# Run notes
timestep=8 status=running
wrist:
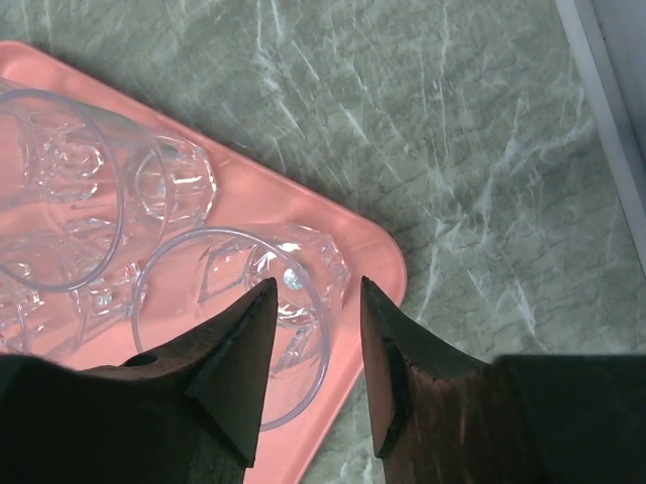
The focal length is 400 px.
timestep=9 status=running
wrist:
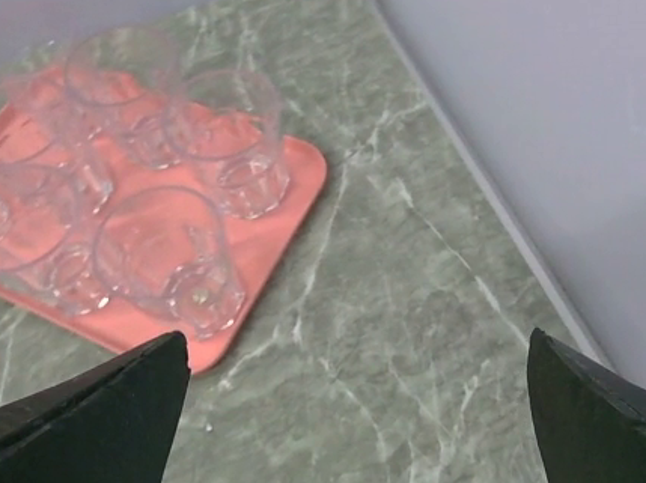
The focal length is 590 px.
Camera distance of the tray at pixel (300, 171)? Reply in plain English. Looks like 50.3 cm.
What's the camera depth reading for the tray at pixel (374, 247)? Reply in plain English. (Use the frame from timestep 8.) I'd say 22.3 cm.
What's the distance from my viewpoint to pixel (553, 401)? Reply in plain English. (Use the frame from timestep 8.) The depth is 3.1 cm.
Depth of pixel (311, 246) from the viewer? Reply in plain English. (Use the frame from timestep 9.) Maybe 47.0 cm.
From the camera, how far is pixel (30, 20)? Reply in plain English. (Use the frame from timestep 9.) It's 59.5 cm away.
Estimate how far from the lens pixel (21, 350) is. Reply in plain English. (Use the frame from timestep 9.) Roughly 45.5 cm.
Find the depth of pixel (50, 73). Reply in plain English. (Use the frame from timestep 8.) About 25.1 cm.
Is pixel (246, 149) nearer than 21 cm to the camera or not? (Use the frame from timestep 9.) no
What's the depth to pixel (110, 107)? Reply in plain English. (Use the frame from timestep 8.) I'd say 24.7 cm.
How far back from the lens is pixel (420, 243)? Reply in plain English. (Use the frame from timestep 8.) I'd say 22.1 cm.
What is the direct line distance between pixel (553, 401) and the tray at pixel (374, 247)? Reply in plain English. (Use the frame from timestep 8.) Around 19.2 cm, point to point.
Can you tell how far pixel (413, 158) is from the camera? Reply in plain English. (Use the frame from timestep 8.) Around 21.4 cm.
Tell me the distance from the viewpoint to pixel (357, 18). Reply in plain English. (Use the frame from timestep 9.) Approximately 59.4 cm.
